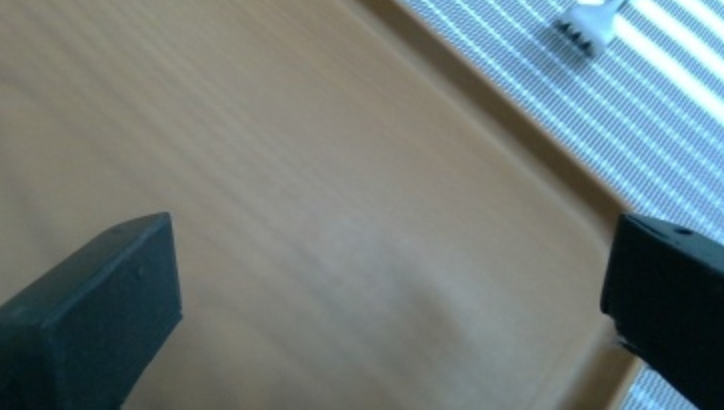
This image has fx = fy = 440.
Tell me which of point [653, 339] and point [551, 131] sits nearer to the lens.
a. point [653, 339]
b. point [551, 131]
a
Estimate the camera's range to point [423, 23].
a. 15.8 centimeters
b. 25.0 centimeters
a
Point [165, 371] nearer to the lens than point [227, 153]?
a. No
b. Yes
b
